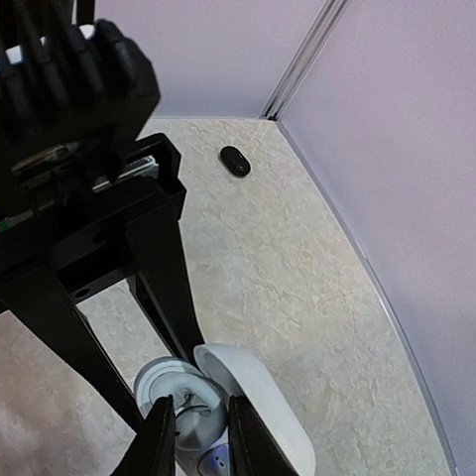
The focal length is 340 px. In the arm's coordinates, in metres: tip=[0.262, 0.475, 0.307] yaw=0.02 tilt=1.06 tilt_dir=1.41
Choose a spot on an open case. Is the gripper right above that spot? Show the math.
Open case: pixel (167, 381)
Going straight down, the gripper lands at: (200, 410)
Gap right in the picture ≈ -0.010 m
Gap up in the picture ≈ 0.009 m
Picture right, in the arm's axes = (cos(yaw), sin(yaw)) = (cos(0.02), sin(0.02)) = (1.000, 0.020)
Picture up, in the arm's axes = (-sin(yaw), cos(yaw)) = (-0.020, 1.000)
Move = gap right · picture right + gap up · picture up = -0.010 · (1.000, 0.020) + 0.009 · (-0.020, 1.000) = (-0.010, 0.009) m
New position = tip + move = (0.262, 0.475) + (-0.010, 0.009) = (0.252, 0.484) m
Length of the move = √((-0.010)² + 0.009²) = 0.013 m
Lined up (within 0.02 m)? 0.013 < 0.02, so yes
